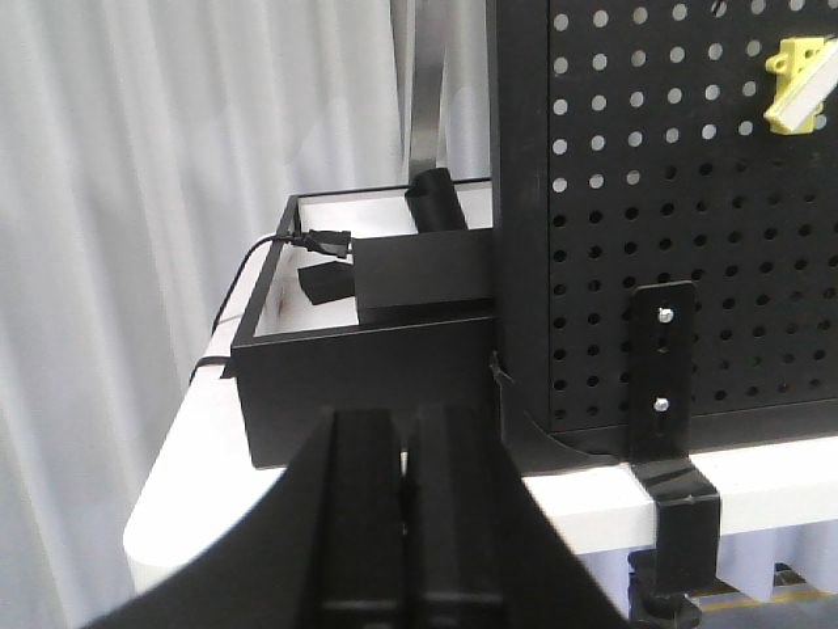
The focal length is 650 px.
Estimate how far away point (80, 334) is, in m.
1.02
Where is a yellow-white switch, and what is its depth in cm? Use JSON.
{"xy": [799, 85], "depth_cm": 25.9}
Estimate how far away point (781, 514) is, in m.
0.31
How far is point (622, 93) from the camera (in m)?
0.27
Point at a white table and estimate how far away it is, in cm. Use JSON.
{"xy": [195, 499], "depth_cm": 32.9}
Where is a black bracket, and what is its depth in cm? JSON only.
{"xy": [672, 393], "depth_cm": 31.1}
